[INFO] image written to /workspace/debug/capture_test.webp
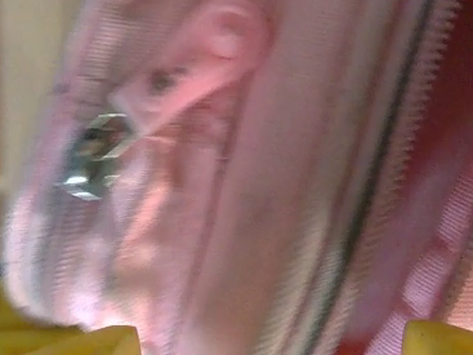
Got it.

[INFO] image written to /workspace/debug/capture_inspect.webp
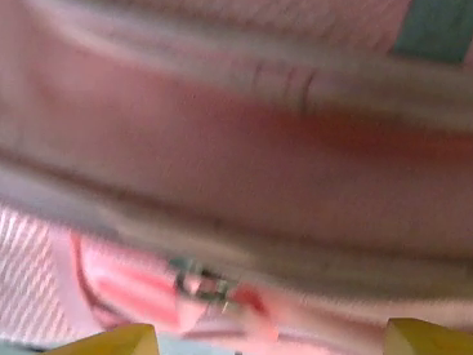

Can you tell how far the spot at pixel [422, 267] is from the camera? 8.3 cm.
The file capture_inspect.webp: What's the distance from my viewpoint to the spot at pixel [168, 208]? It's roughly 9.2 cm from the lens.
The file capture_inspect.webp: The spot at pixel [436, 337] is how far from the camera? Close to 8.0 cm.
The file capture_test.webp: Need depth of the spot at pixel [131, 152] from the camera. Roughly 10.0 cm.
